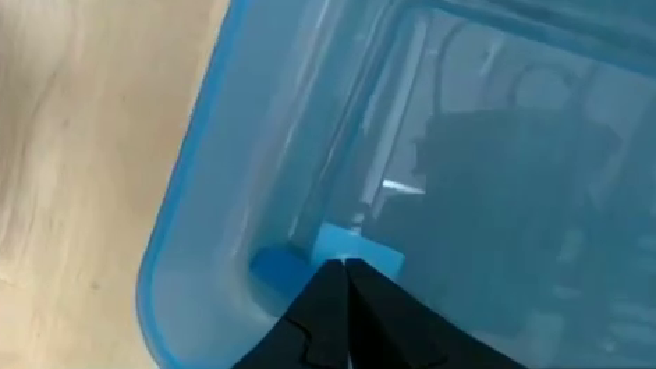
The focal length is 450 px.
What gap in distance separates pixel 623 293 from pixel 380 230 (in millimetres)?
59

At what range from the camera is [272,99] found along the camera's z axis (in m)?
0.13

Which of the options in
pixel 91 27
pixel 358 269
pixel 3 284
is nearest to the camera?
pixel 358 269

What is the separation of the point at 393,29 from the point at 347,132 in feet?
0.10

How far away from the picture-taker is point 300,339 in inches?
2.60

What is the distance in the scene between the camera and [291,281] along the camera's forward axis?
13.0cm

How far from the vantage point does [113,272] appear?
6.09 inches

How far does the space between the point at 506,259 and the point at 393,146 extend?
0.135 feet

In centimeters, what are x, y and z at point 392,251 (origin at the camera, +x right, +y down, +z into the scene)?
(1.7, 1.8, 12.6)

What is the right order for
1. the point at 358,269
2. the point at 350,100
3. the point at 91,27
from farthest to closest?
the point at 91,27 > the point at 350,100 > the point at 358,269

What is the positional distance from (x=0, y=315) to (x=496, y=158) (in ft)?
0.64

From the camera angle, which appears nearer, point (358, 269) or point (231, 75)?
point (358, 269)

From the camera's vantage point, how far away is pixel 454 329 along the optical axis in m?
0.07

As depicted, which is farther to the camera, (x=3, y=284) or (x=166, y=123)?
(x=3, y=284)

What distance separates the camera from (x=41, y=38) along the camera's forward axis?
0.16 meters

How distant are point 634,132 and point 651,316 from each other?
0.04 metres

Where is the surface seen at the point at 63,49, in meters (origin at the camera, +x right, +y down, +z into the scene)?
(-0.094, -0.048, 0.154)

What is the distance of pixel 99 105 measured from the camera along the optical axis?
15.1 cm

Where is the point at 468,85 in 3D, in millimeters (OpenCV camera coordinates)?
(36, -25, 118)

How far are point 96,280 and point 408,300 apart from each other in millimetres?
125

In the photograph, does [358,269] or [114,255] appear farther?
[114,255]

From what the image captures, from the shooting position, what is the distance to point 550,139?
0.373 ft

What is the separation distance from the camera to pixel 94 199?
0.509 ft
